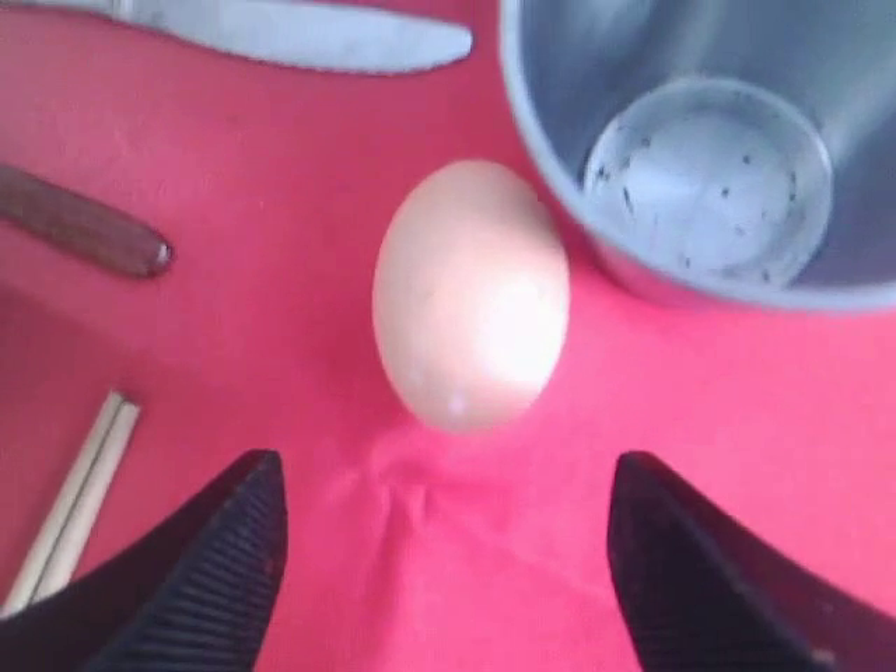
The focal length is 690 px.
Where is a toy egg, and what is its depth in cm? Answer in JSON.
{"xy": [471, 293], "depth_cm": 13.3}
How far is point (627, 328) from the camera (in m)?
0.16
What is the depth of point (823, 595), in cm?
7.5
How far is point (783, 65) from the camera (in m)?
0.15
